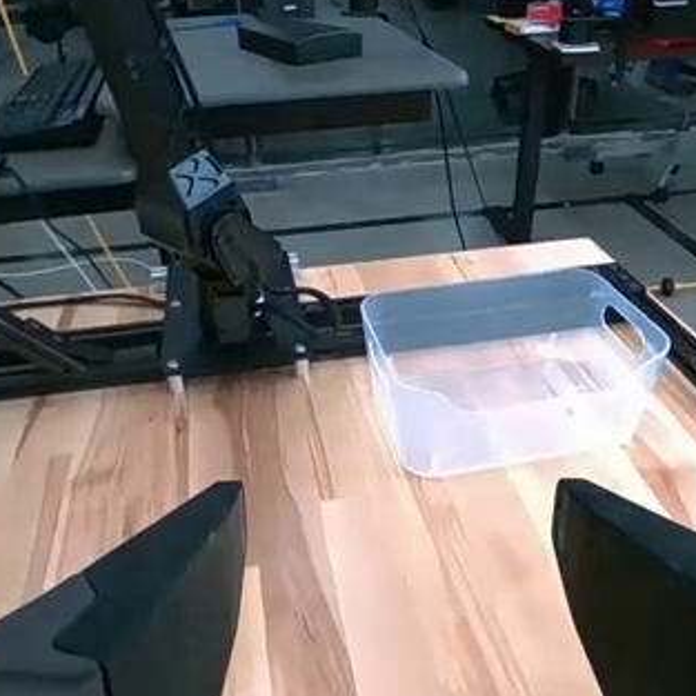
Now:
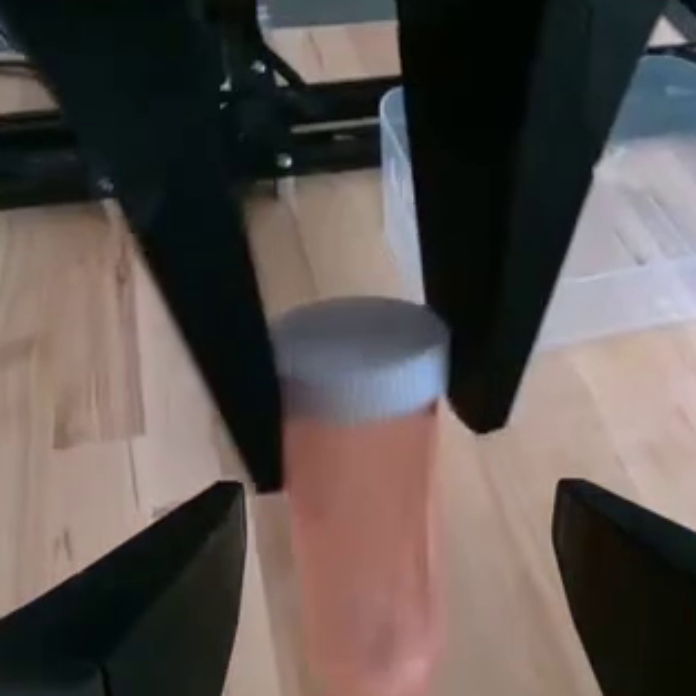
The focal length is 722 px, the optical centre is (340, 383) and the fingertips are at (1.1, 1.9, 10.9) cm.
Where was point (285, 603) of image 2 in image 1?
[278, 638]
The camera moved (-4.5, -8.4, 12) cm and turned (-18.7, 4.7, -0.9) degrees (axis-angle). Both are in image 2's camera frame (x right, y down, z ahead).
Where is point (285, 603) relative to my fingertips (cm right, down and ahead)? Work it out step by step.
Same point in image 1: (278, 638)
Lens distortion: small
Without the rotation = (278, 638) rotated by (18.7, -4.7, 0.9) degrees = (221, 392)
Parallax in y = 392 − 603 = -211 px
Pixels from centre = 392 − 383 = 9 px
Depth = (focal length × move down − pixels from centre × move ahead) / parallax = (722 × (-8.4) − 9 × 12) / (-211) = (-6064.8 − 108) / (-211) = -6172.8 / (-211) = 29.3 cm
Right of the camera = (x − centre x) × depth / focal length = (285 − 340) × 29.3 / 722 = -2.2 cm
Down from the camera = (y − centre y) × depth / focal length = (603 − 383) × 29.3 / 722 = 8.9 cm
From the fingertips = (right, down, depth) − fingertips = (-2.2, 8.9, 29.3) − (1.1, 1.9, 10.9) = (-3.3, 7.0, 18.4) cm
Between the fingers? no
